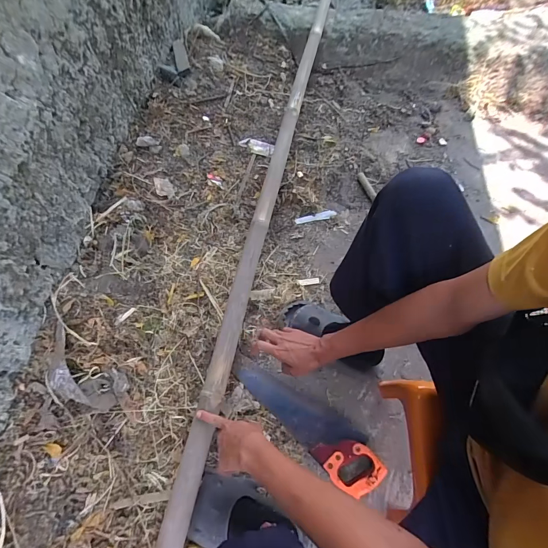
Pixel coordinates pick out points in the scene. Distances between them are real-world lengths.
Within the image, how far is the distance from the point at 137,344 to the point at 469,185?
126.9cm

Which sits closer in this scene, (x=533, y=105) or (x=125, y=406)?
(x=125, y=406)

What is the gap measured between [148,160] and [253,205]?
0.359 meters

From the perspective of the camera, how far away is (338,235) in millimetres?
1130

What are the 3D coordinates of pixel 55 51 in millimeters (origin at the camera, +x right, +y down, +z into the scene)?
(-486, -495, 744)

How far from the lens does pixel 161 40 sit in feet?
4.193

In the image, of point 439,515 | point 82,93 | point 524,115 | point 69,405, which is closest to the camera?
point 439,515

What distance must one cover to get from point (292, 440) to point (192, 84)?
1.239 meters

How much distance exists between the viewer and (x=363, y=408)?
88.0cm

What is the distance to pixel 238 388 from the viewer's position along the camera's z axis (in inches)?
33.65

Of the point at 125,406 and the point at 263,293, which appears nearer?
the point at 125,406

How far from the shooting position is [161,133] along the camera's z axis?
1116 millimetres

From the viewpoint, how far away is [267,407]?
85.4 cm

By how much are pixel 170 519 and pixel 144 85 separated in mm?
1276

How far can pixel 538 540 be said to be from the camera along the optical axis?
0.314 meters

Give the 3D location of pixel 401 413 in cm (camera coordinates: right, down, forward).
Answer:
(33.3, 36.6, 87.6)

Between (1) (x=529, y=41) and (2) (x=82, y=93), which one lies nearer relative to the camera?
(2) (x=82, y=93)

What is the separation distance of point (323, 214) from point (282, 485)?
0.877m

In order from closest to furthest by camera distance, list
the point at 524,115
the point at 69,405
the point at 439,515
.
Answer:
the point at 439,515
the point at 69,405
the point at 524,115

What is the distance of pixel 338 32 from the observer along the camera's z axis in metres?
1.439

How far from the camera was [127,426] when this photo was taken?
2.603ft

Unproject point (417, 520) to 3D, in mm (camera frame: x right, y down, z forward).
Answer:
(214, 369, 501)

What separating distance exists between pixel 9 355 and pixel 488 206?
1.495 meters
